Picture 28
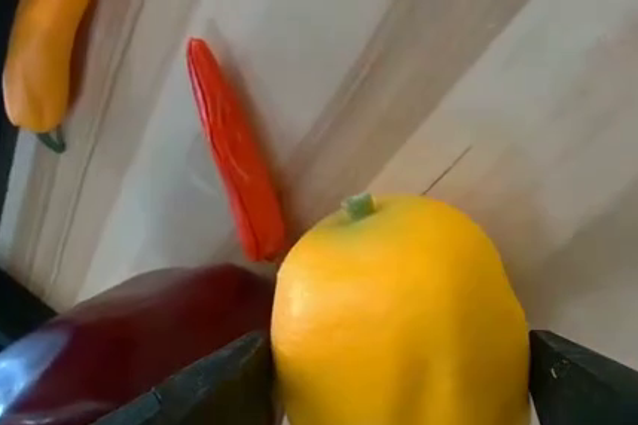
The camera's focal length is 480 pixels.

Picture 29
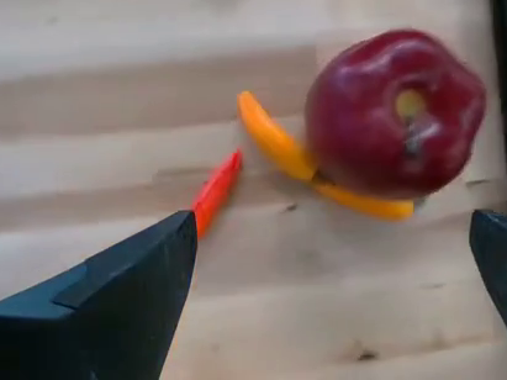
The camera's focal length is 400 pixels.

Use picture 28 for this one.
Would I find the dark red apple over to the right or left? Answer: left
